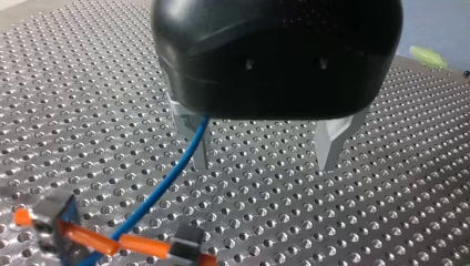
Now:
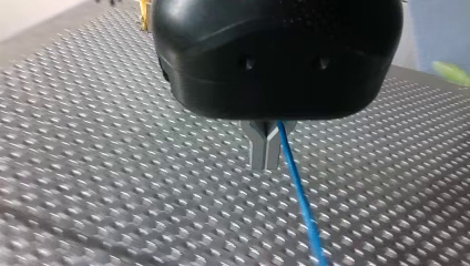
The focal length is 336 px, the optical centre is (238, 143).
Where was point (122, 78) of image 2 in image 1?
[86, 55]
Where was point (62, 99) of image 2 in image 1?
[22, 72]
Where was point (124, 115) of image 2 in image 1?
[82, 88]
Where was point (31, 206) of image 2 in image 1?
out of view
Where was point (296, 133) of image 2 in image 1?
hidden
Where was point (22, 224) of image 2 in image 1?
out of view
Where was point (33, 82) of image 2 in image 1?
out of view
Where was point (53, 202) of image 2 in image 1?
out of view
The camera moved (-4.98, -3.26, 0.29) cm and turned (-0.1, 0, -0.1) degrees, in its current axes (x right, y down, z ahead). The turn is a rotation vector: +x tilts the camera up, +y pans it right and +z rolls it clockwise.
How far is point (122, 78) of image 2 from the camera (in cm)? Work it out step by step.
Match in image 1: (86, 55)
Lens distortion: small
Corrected for the turn = (86, 55) rotated by (0.1, 0, 0.1) degrees = (86, 54)
Shift in x = 86 − 122 = -36 px
Pixels from centre = 86 − 238 = -152 px
Depth = (focal length × move right − pixels from centre × move ahead) ÷ shift = (336 × (-4.98) − (-152) × 0.29) ÷ (-36) = (-1673.28 − (-44.08)) ÷ (-36) = -1629.2 ÷ (-36) = 45.3 cm
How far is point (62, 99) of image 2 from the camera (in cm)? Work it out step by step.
Match in image 1: (22, 72)
Lens distortion: small
Corrected for the turn = (22, 72) rotated by (0.1, 0, 0.1) degrees = (22, 71)
Shift in x = 22 − 62 = -40 px
Pixels from centre = 22 − 238 = -216 px
Depth = (focal length × move right − pixels from centre × move ahead) ÷ shift = (336 × (-4.98) − (-216) × 0.29) ÷ (-40) = (-1673.28 − (-62.64)) ÷ (-40) = -1610.64 ÷ (-40) = 40.3 cm
